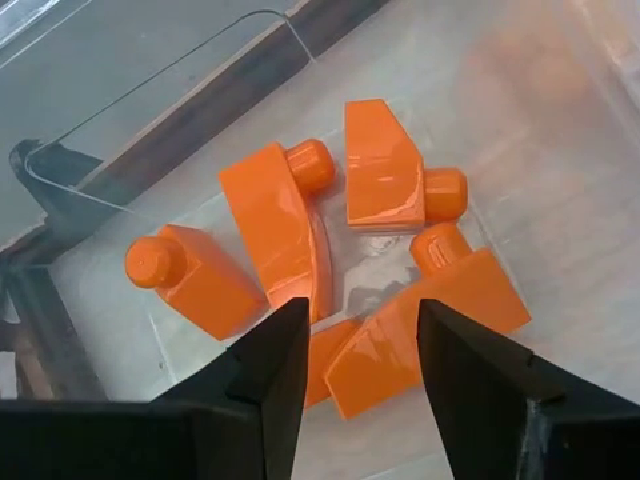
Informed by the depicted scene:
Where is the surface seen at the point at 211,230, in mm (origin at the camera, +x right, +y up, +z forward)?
(-68, 6, 268)

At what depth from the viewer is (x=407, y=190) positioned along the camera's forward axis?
20.5cm

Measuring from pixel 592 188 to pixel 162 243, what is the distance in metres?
0.22

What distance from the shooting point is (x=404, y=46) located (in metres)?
0.25

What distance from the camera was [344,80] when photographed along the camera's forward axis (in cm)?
25.4

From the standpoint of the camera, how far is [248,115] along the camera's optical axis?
0.881 feet

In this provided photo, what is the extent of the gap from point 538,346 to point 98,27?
26.8 cm

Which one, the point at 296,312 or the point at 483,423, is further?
the point at 296,312

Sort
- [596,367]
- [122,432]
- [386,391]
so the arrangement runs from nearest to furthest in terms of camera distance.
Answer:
1. [122,432]
2. [386,391]
3. [596,367]

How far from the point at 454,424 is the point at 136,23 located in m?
0.23

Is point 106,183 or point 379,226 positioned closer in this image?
point 379,226

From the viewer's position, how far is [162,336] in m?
0.27

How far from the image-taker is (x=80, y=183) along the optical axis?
25.9 centimetres

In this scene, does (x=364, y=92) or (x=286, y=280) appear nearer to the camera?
(x=286, y=280)

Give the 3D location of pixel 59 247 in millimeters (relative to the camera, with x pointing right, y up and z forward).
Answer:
(-175, -5, 284)

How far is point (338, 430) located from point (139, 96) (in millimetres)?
217

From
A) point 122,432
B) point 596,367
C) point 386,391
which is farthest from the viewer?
point 596,367

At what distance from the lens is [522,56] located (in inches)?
9.08

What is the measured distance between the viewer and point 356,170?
8.27 inches

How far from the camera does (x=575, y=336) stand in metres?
0.22

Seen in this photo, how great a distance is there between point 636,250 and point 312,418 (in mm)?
190

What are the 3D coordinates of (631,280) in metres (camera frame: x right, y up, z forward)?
(0.152, -0.020, 0.212)

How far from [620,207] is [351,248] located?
0.447 ft
